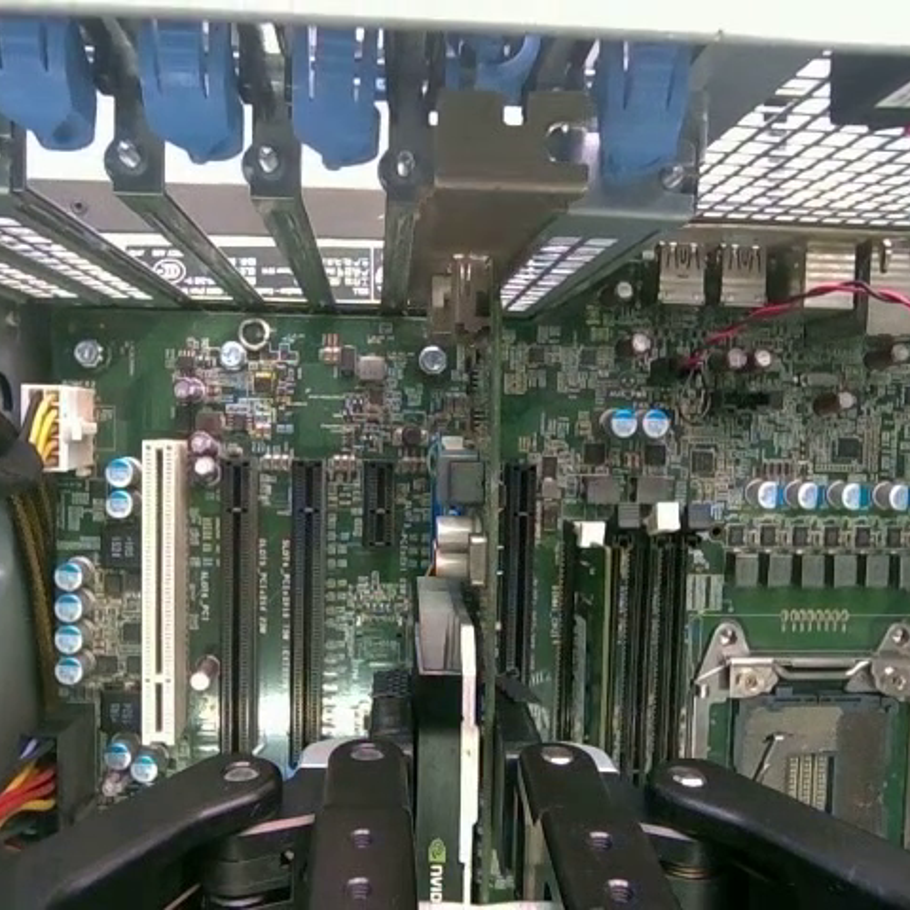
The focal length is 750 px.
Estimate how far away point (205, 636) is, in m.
0.22
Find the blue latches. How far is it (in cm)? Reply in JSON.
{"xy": [188, 86], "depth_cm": 9.6}
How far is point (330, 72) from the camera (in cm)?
9.7
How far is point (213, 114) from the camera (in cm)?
9.9
